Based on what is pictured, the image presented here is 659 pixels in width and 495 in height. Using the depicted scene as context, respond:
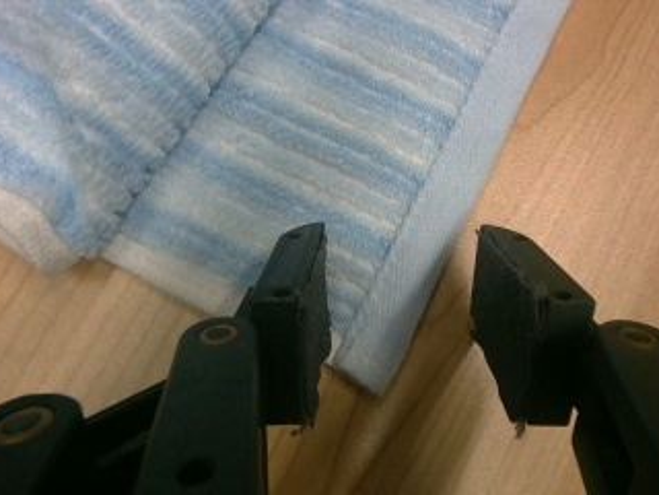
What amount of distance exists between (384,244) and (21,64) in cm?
11.0

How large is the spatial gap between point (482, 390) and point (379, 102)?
8.9 cm

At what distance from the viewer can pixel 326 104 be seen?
0.136 metres

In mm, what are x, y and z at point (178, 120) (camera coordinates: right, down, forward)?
(-42, -35, 126)

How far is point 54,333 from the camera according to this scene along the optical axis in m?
0.128

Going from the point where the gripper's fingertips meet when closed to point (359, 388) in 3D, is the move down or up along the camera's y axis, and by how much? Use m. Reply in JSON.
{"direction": "down", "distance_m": 0.031}

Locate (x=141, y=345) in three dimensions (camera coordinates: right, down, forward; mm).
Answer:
(-52, 27, 127)

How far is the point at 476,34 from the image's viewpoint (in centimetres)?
13.6

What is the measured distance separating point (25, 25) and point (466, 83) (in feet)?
0.406

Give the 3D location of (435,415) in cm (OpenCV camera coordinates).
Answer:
(2.9, 4.6, 12.0)

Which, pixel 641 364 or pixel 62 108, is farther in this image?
pixel 62 108

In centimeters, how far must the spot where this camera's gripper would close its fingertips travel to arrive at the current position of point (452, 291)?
2.3

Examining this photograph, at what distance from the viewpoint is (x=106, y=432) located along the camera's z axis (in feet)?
0.214

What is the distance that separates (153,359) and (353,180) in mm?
75

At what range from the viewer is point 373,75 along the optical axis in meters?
0.136

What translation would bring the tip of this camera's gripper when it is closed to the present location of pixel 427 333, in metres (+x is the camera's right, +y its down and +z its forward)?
(0.010, 0.016, 0.011)

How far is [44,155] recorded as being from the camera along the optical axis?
124mm

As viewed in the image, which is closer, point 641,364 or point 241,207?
point 641,364

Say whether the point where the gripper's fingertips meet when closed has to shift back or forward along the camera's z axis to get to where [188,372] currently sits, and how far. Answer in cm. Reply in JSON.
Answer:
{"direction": "back", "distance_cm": 4.9}

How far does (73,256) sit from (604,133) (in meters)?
0.157

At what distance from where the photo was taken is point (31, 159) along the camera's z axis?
124 millimetres

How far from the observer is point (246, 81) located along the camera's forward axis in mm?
138

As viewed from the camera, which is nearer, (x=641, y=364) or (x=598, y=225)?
(x=641, y=364)

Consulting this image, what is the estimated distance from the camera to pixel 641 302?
12.1 cm

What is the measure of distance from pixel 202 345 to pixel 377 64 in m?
0.103
